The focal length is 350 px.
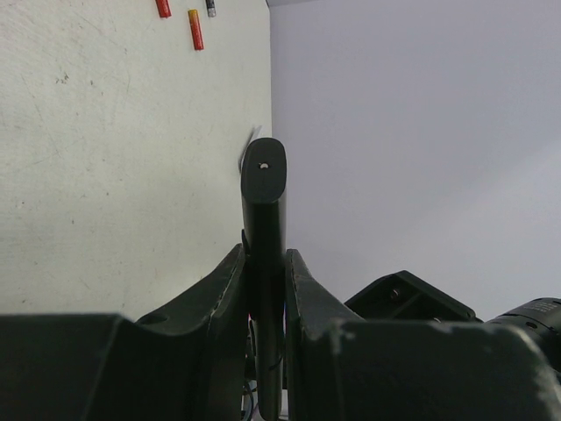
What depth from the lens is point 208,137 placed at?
0.451 metres

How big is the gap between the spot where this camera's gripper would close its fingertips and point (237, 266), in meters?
0.034

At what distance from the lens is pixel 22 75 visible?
0.627ft

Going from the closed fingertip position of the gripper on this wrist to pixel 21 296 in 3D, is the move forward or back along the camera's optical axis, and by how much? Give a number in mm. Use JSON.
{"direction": "forward", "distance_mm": 38}

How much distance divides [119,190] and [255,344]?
7.33 inches

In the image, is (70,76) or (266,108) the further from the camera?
(266,108)

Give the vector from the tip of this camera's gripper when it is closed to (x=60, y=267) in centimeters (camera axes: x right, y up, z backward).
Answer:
(-13.2, -1.6, -6.4)

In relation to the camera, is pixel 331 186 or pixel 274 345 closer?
pixel 274 345

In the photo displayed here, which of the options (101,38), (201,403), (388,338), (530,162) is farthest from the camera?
(530,162)

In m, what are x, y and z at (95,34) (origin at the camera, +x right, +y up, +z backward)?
(-0.134, 0.131, -0.248)

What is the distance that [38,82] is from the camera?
20.1cm

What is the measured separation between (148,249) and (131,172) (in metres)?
0.071

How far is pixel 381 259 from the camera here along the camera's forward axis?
81.4 centimetres

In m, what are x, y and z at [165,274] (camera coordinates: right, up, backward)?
(-0.111, -0.058, -0.338)

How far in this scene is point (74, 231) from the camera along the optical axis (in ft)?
0.740

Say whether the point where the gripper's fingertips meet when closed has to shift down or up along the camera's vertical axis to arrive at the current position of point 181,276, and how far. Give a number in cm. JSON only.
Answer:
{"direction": "down", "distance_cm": 5.0}

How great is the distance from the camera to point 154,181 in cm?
32.4

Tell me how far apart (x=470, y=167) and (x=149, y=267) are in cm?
74.1

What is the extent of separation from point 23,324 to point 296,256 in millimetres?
100

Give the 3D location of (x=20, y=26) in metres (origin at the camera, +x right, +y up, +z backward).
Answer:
(-0.145, 0.105, -0.191)

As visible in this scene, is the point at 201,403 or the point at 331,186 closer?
the point at 201,403

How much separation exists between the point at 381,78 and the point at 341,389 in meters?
0.900

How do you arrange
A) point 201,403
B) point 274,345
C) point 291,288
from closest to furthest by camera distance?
1. point 201,403
2. point 291,288
3. point 274,345

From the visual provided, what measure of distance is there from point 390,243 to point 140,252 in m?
0.641

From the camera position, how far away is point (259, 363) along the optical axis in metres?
0.156

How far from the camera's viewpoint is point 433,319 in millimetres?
191

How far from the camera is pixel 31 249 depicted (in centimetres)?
19.4
